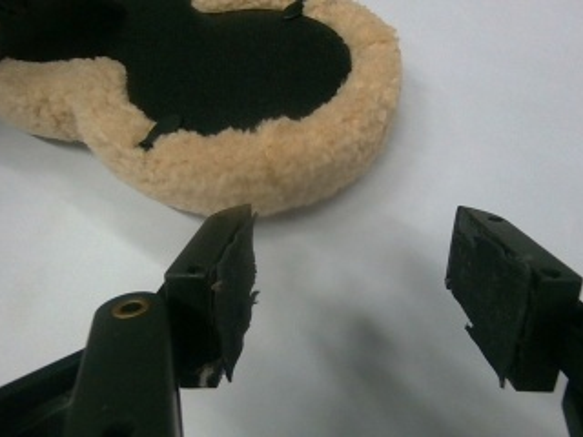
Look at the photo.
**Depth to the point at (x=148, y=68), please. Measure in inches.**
6.3 in

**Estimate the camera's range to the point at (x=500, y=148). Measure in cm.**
15.7 cm

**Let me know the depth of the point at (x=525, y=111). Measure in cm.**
16.6 cm

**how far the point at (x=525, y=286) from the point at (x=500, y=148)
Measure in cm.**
10.8 cm

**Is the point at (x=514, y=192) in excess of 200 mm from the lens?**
no

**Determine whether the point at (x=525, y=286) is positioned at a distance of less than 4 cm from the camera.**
no

